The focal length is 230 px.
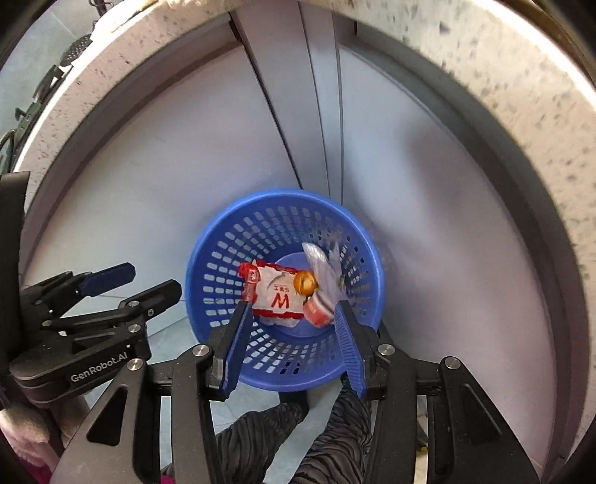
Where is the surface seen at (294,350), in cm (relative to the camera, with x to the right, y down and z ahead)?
(0.1, 18.0, 37.4)

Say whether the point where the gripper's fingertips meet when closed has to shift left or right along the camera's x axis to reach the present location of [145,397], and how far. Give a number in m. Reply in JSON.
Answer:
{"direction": "left", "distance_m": 0.047}

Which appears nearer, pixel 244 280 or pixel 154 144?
pixel 154 144

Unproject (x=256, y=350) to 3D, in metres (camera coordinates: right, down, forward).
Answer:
(-0.059, 0.159, 0.328)

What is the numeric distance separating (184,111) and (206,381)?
0.191 m

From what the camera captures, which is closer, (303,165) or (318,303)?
(303,165)

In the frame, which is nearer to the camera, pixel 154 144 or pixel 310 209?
pixel 154 144

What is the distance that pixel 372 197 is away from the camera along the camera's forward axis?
239 millimetres

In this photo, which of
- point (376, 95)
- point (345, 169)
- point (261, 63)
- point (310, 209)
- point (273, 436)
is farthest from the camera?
point (273, 436)

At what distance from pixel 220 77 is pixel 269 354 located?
36.1cm

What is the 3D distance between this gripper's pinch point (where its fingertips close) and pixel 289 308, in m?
0.323

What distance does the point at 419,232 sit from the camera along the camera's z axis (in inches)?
6.74

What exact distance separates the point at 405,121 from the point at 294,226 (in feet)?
0.906

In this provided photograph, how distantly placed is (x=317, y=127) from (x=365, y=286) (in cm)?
20.9

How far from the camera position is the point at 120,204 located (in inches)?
7.65

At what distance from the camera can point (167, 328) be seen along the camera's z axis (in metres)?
0.877

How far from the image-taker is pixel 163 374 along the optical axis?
0.060 meters

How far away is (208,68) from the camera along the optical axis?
126 mm

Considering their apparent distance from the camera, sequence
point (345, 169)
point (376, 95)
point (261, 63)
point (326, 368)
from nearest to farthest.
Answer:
point (376, 95) → point (261, 63) → point (326, 368) → point (345, 169)

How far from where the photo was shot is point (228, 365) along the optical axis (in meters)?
0.068

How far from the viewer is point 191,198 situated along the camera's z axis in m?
0.259

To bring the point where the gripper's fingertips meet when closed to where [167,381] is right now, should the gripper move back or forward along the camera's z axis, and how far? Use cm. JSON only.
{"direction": "back", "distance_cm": 7.2}

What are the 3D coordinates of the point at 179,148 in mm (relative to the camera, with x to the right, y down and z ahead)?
(-109, -94, 184)

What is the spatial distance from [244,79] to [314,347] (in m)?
0.393

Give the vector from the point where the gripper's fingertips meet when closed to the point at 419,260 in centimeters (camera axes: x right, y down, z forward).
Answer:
(11.9, -2.4, 6.9)

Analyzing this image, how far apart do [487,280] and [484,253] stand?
0.020 meters

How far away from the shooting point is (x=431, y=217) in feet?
0.466
